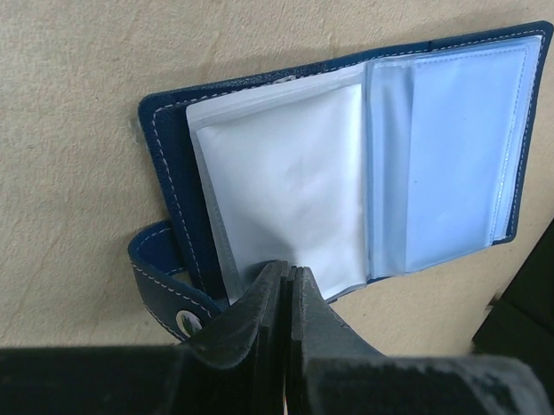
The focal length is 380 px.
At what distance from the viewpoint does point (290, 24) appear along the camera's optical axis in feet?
0.39

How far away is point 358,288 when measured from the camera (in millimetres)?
173

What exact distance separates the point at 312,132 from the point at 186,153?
0.136ft

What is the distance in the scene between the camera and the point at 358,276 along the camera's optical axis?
0.17 meters

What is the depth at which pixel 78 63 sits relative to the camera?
0.10 meters

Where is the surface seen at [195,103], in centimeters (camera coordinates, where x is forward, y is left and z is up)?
(11.1, 2.3, 3.0)

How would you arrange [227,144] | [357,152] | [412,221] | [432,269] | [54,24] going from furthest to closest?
[432,269] → [412,221] → [357,152] → [227,144] → [54,24]

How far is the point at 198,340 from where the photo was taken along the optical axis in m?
0.08

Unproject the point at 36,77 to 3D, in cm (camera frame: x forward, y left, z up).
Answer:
(9.9, 5.9, 3.2)

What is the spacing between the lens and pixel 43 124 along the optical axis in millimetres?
104

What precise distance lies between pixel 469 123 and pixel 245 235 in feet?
0.32

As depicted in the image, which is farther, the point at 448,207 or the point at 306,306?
the point at 448,207

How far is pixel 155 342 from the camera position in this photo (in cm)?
14.8

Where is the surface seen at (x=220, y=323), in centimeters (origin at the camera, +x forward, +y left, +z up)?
(8.8, 1.2, -2.6)

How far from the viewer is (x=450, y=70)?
0.434 feet

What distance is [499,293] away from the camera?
24.2cm

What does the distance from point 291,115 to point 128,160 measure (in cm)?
5.1

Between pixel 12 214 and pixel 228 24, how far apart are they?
8.0 cm

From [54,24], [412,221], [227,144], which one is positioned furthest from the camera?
[412,221]

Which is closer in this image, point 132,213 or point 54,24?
point 54,24

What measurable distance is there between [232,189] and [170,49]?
0.144ft

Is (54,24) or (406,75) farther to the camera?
(406,75)

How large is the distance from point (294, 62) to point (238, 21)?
0.02 meters
